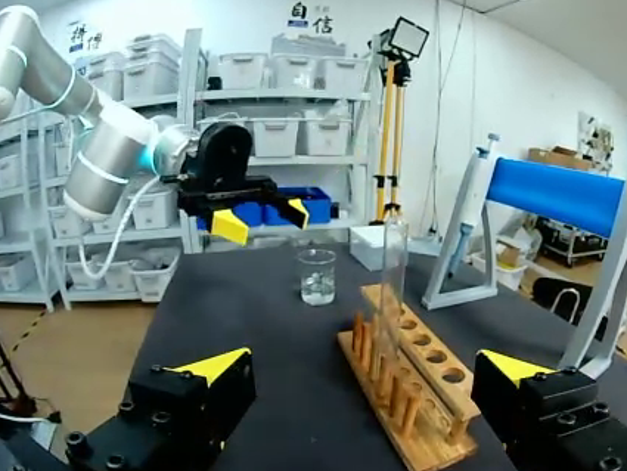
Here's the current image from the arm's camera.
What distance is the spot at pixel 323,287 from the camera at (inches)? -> 20.7 in
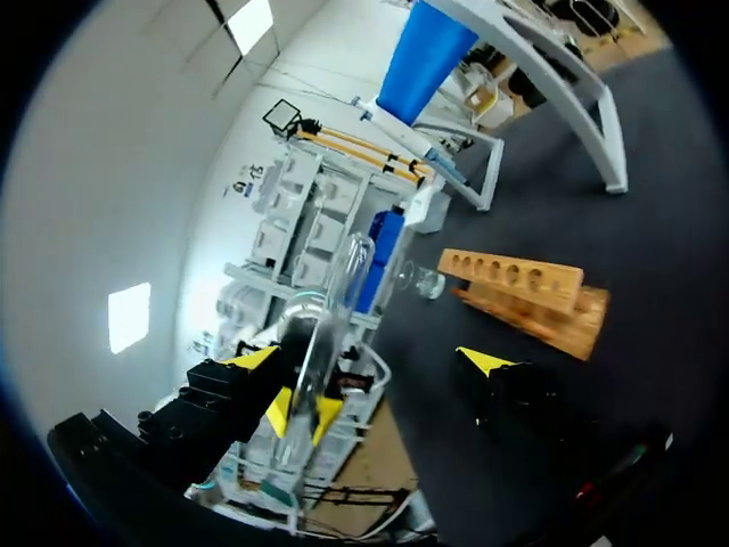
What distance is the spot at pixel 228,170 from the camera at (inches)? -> 84.9 in
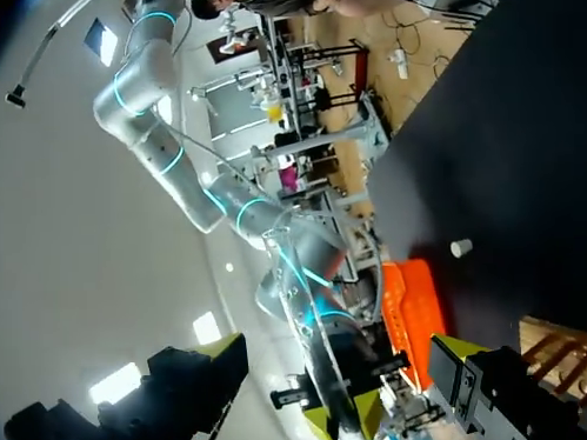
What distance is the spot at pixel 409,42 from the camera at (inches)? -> 47.6 in
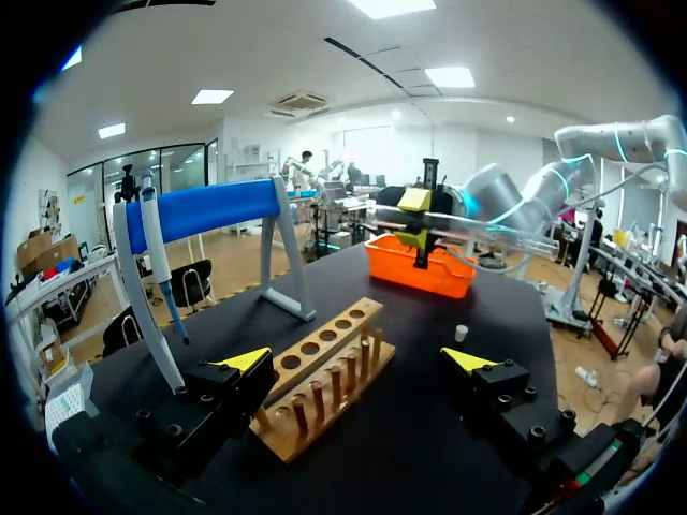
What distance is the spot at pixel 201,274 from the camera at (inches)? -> 42.4 in
